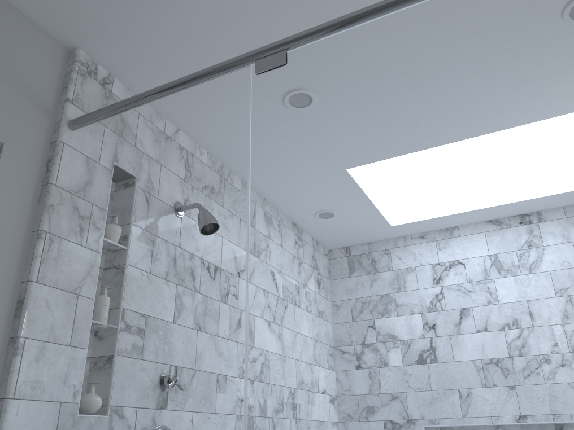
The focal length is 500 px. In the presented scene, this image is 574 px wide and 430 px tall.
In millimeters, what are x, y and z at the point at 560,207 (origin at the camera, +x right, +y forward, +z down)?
(3003, 5511, -78)

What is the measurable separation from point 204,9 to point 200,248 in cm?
378

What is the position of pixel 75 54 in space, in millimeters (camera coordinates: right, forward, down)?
(-767, 1821, -585)

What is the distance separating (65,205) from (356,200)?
126 inches

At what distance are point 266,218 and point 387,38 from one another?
7.86 feet

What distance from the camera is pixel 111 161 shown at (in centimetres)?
551

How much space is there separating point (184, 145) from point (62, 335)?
8.24 feet

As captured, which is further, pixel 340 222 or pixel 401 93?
pixel 340 222

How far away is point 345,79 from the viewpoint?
5.51 metres

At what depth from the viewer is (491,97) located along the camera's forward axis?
16.9 ft

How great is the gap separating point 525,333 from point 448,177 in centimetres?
201

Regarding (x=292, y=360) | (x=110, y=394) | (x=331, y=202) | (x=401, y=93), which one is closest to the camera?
(x=110, y=394)

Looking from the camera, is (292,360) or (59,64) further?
(292,360)

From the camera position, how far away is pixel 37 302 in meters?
1.47

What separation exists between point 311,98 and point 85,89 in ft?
13.2

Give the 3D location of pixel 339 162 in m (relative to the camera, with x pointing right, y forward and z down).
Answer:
(0.60, 5.73, -0.60)

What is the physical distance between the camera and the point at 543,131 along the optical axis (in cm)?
239

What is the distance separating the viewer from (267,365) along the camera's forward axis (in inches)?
190

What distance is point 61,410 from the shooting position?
155 inches

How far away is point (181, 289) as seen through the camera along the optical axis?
4.91m

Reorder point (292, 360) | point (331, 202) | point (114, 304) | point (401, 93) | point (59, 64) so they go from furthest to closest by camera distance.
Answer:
point (331, 202) > point (401, 93) > point (292, 360) > point (114, 304) > point (59, 64)

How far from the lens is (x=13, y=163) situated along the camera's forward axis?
154 cm

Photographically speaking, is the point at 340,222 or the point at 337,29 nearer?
the point at 337,29
